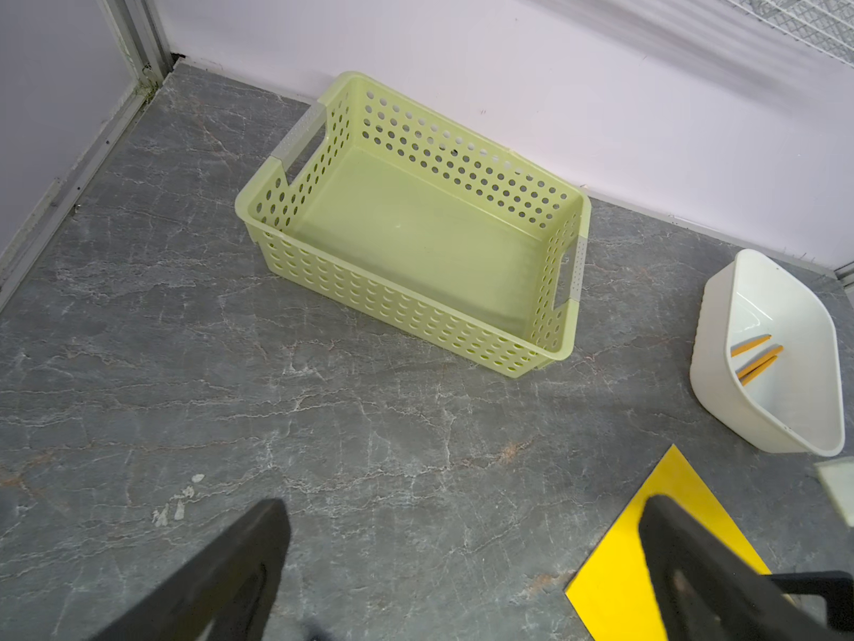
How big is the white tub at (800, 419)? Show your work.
True size ≈ 25.3 cm
Opposite edges: (767, 257), (767, 451)
Size in the image = 451 - 257 = 194 px
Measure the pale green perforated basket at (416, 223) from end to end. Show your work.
True size ≈ 29.7 cm
Opposite edges: (275, 150), (578, 307)
Size in the image = √((578 - 275)² + (307 - 150)²) = 341 px
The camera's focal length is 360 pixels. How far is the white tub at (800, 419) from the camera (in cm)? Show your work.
Depth = focal length · true size / size in the image = 360 · 25.3 / 194 = 46.9 cm
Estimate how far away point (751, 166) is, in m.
0.540
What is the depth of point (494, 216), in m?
0.463
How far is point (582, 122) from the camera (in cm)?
49.3
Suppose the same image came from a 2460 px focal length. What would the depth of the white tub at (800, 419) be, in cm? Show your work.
Depth = focal length · true size / size in the image = 2460 · 25.3 / 194 = 320.8 cm
